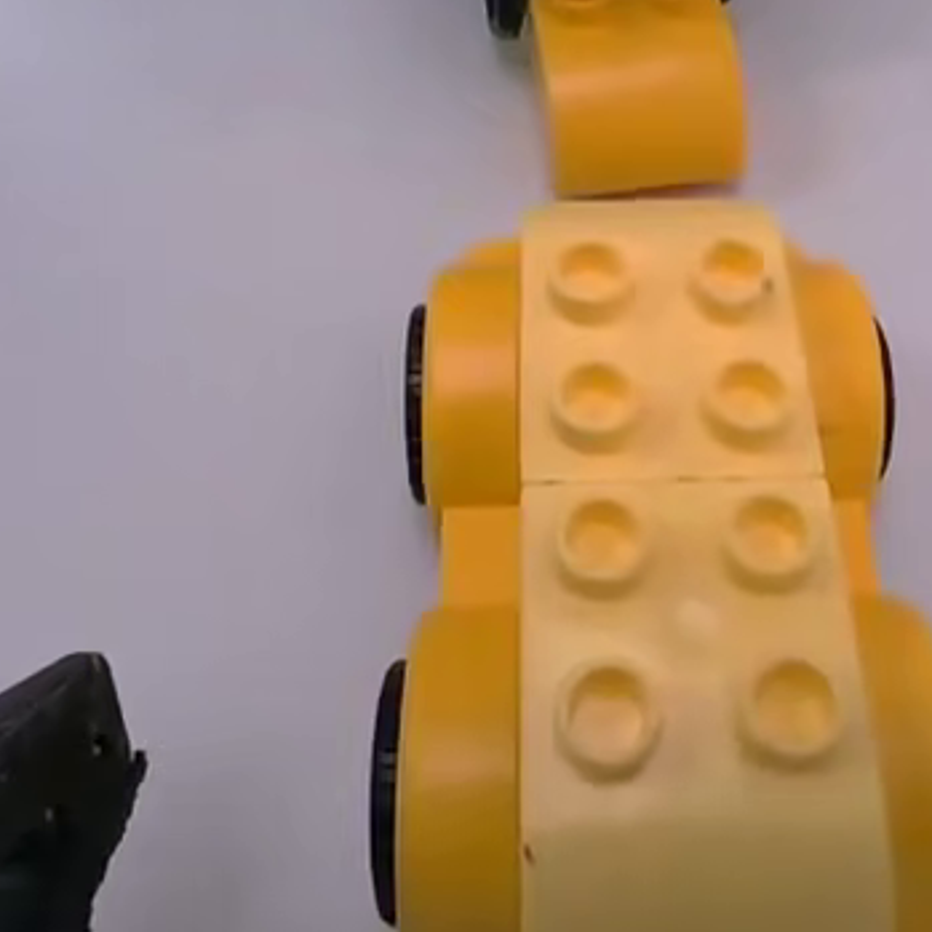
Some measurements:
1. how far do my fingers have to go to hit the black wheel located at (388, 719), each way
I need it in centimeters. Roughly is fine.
2 centimeters left / 1 centimeter down / 1 centimeter forward
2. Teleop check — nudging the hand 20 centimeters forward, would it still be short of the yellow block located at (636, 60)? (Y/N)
N
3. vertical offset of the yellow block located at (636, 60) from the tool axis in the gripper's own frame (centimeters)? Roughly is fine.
4 centimeters up
